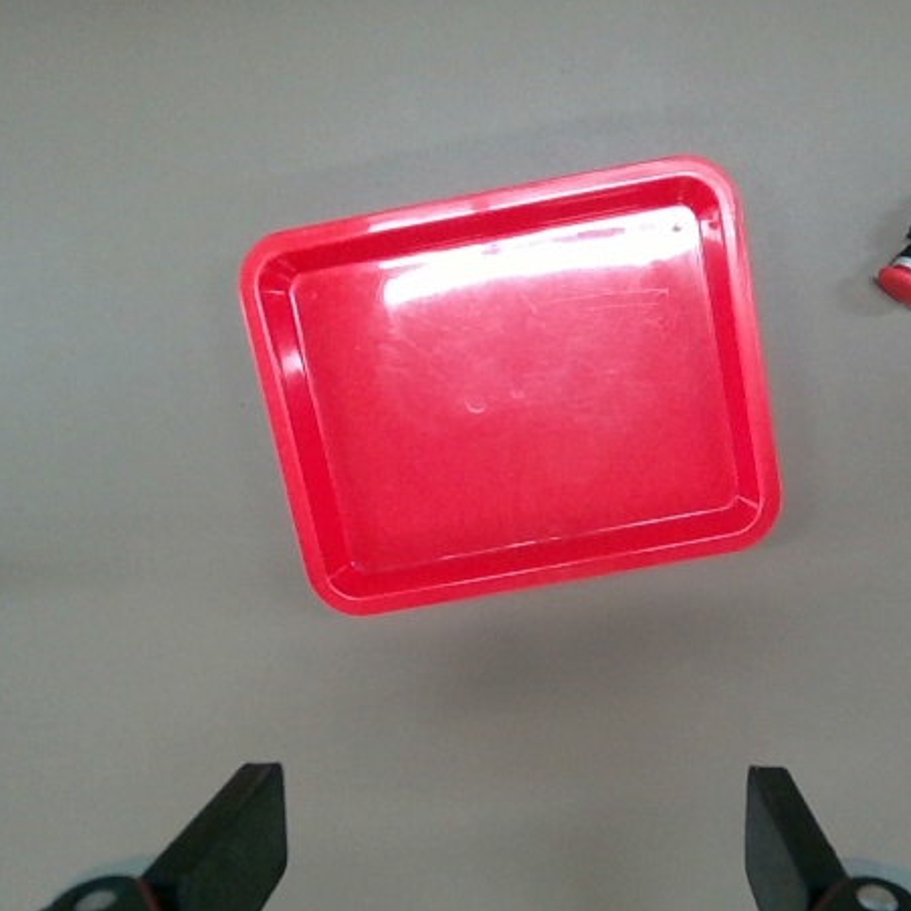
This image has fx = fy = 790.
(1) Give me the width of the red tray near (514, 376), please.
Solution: 328 millimetres
